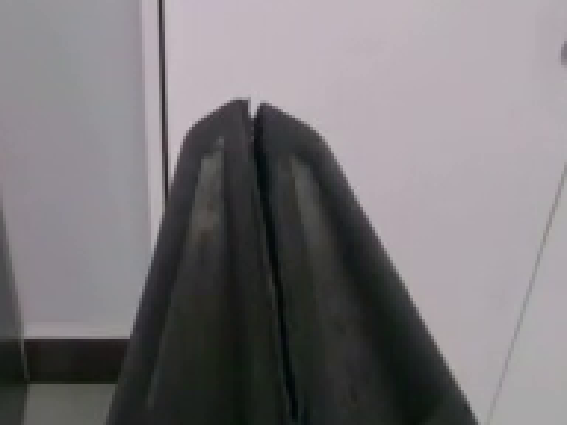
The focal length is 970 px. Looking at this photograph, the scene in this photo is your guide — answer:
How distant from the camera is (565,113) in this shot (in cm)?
63.9

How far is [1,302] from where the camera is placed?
1.050 metres

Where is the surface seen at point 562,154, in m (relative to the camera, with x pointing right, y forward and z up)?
(0.182, 0.662, 0.039)

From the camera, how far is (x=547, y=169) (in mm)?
669

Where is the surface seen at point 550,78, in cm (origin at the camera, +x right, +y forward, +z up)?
(16.4, 62.1, 8.4)

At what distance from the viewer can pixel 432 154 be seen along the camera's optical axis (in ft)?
2.134

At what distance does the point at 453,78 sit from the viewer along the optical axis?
24.11 inches

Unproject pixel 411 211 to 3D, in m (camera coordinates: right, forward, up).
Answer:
(0.086, 0.681, 0.001)

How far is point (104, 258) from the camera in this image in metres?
1.097

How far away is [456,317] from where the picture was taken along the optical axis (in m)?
0.757

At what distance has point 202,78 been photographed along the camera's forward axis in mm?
592

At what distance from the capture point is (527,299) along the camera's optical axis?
0.761m
